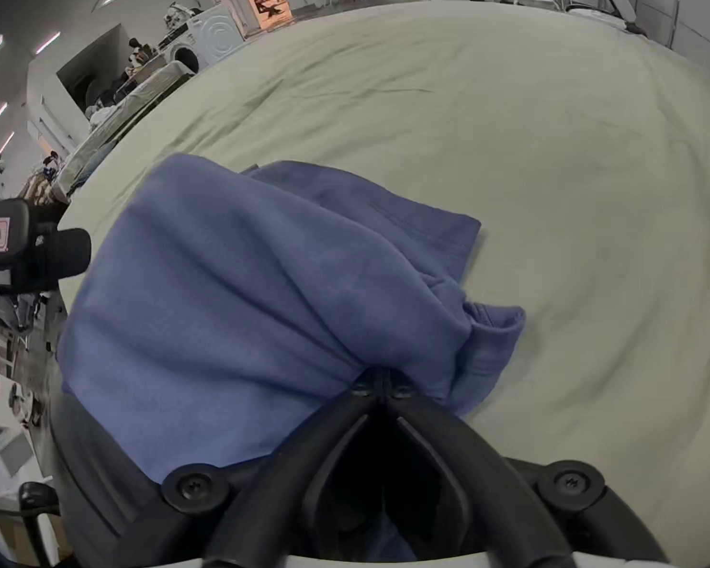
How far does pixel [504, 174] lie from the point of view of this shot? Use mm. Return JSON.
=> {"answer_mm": 130}
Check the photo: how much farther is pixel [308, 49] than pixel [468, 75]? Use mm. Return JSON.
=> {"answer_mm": 178}
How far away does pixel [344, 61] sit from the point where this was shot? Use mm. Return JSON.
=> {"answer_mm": 277}
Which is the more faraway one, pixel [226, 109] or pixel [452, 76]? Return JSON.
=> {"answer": "pixel [226, 109]"}
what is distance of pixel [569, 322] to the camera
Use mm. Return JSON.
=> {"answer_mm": 90}
